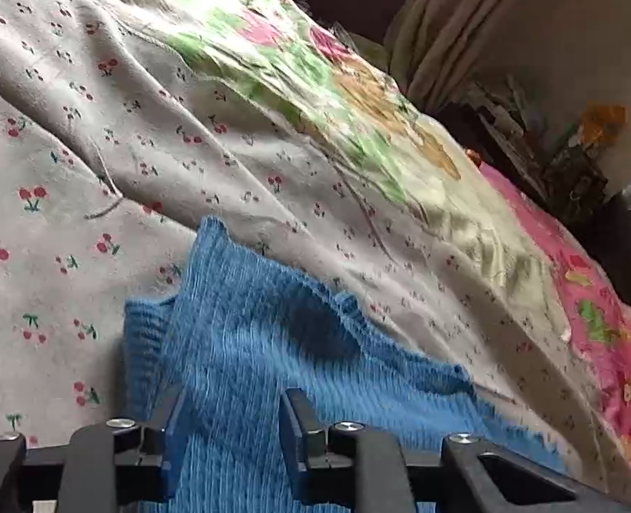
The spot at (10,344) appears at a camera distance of seventeen centimetres.
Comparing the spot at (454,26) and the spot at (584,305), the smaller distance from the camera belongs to the spot at (584,305).
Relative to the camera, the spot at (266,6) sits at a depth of eighty-one centimetres.
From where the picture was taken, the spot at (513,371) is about fifty centimetres away.
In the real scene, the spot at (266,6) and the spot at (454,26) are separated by one hundred seventeen centimetres, point to point.
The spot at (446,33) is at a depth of one hundred seventy-five centimetres.
